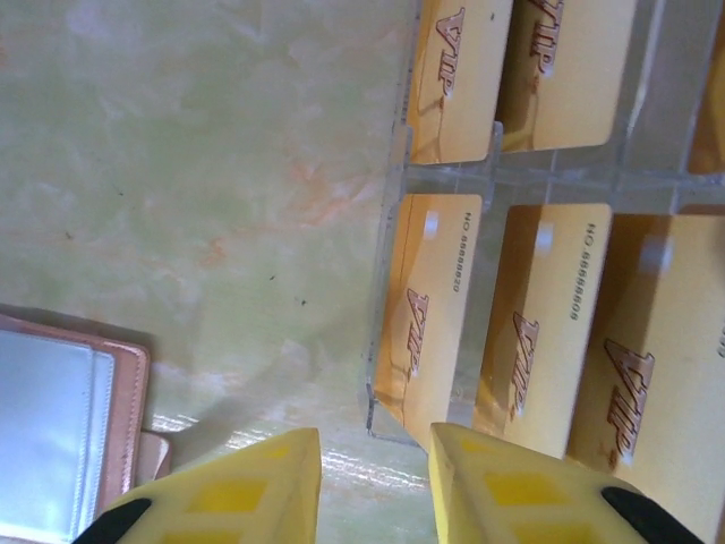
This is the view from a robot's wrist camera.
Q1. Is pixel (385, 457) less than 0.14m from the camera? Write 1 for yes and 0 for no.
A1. 0

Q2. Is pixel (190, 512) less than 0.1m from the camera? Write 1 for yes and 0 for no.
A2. 1

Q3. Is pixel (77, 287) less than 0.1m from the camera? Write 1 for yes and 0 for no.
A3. 0

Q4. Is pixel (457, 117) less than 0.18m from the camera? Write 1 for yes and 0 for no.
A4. 1

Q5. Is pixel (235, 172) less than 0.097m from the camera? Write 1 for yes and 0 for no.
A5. 0

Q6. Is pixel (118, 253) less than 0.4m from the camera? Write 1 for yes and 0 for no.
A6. 1

